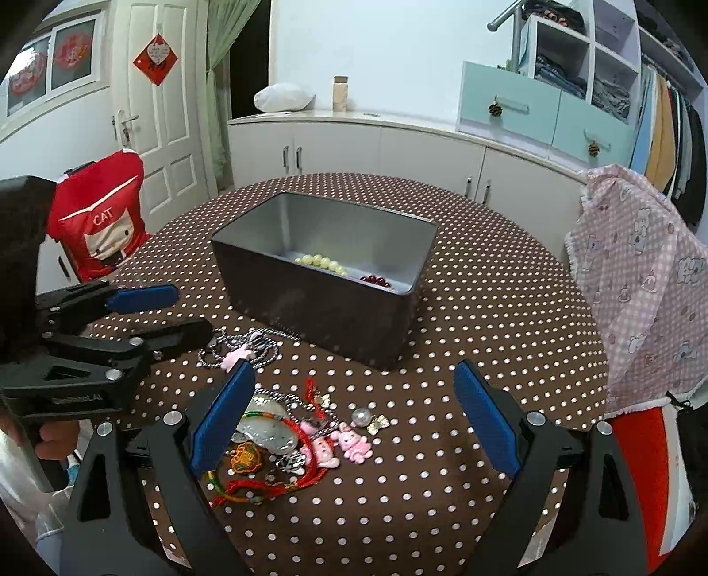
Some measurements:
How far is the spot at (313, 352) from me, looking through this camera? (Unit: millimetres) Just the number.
184
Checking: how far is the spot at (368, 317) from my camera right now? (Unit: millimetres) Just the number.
148
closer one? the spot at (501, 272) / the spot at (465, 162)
spot at (501, 272)
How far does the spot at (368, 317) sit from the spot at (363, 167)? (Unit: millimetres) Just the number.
955
